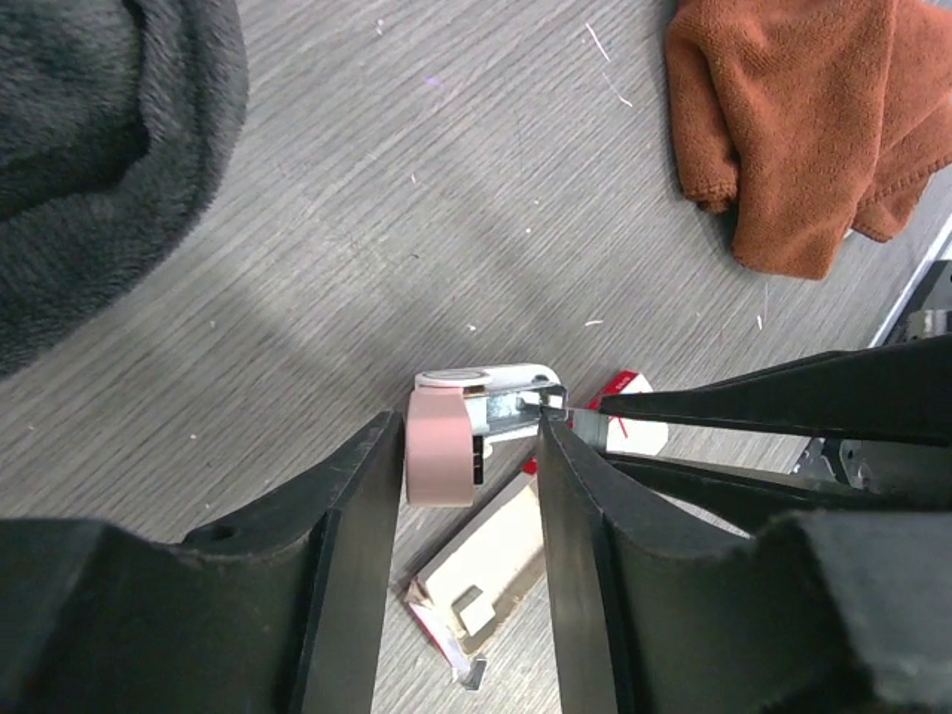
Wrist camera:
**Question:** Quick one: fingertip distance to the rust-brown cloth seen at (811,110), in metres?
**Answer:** 0.22 m

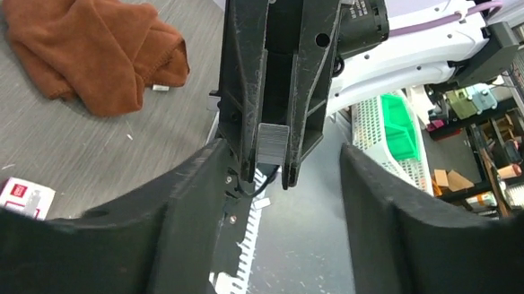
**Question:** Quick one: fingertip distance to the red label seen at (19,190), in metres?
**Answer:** 0.28 m

